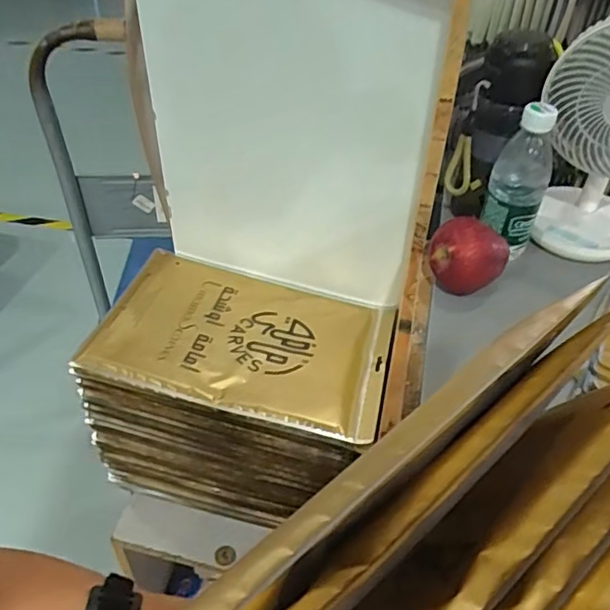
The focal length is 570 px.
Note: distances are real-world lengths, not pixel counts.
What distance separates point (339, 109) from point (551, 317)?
16.11 inches

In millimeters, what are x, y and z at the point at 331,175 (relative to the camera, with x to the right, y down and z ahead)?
(45, -220, 973)

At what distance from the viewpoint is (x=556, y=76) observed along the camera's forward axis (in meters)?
0.585

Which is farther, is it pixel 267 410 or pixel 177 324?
pixel 177 324

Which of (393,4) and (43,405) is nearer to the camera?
(393,4)

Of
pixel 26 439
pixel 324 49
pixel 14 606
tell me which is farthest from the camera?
pixel 26 439

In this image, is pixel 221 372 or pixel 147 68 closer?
pixel 221 372

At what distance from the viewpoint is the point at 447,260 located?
23.97 inches

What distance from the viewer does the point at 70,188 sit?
1.031 meters

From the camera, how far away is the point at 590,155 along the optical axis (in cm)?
61.9

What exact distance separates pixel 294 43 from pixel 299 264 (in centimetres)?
29.7

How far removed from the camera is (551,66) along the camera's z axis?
58.9 cm

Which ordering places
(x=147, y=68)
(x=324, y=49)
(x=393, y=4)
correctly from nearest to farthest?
1. (x=393, y=4)
2. (x=324, y=49)
3. (x=147, y=68)

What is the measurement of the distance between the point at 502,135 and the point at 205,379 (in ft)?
1.457

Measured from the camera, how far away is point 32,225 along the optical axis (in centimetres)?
184.5

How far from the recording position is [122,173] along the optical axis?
1004mm

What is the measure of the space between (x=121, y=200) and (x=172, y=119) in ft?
0.636

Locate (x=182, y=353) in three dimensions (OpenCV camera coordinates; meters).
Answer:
(-0.150, 0.059, 0.704)

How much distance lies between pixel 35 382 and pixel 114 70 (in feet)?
2.707

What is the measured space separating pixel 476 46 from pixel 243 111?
13.51 inches

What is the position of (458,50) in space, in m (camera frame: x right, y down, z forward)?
(0.142, -0.236, 0.533)

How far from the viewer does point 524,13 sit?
775mm

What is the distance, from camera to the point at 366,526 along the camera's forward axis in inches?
7.81
